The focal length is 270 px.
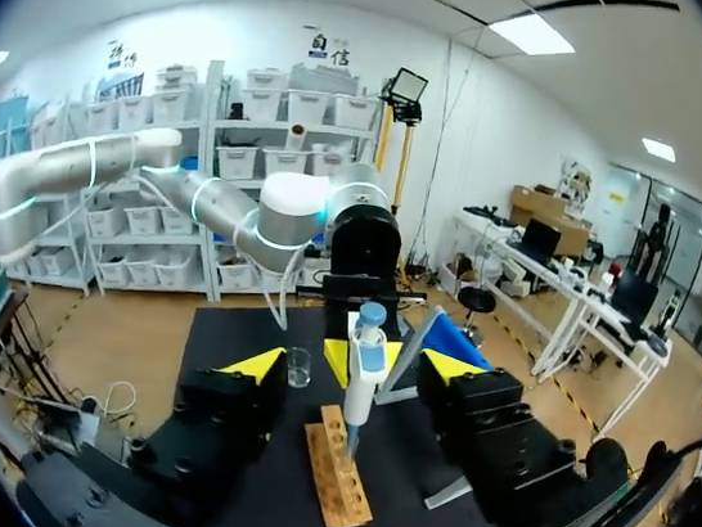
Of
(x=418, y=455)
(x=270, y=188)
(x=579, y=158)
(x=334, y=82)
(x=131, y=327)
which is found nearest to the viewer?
(x=270, y=188)

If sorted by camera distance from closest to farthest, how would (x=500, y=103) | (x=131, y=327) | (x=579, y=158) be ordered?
(x=131, y=327)
(x=500, y=103)
(x=579, y=158)

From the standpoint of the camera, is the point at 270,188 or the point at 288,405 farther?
the point at 288,405

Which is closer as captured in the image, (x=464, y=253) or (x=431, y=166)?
(x=431, y=166)

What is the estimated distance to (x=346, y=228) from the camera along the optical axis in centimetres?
24.6

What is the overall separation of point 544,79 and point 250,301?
3997mm

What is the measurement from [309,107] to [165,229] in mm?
1407

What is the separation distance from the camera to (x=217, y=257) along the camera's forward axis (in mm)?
1969

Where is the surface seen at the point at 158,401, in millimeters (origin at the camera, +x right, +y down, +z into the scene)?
(-1072, 778, 1082)

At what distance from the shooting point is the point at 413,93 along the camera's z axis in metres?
1.53

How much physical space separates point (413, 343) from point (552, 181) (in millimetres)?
4090

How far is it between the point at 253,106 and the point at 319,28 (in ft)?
3.38

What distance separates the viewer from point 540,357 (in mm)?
1554

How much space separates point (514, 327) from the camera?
2.17m

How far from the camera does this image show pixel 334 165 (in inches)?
69.88

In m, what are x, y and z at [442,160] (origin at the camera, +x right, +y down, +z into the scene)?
(0.943, -1.061, 2.532)

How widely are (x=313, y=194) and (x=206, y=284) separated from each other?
189.3 centimetres

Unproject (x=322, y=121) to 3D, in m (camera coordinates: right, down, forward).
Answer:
(-0.208, -0.999, 1.719)

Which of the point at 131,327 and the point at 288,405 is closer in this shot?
the point at 288,405

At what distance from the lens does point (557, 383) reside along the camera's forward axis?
149.6 centimetres

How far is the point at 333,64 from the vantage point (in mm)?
1869

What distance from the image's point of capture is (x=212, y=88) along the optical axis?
1327 mm

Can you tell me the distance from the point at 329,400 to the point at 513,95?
3542mm
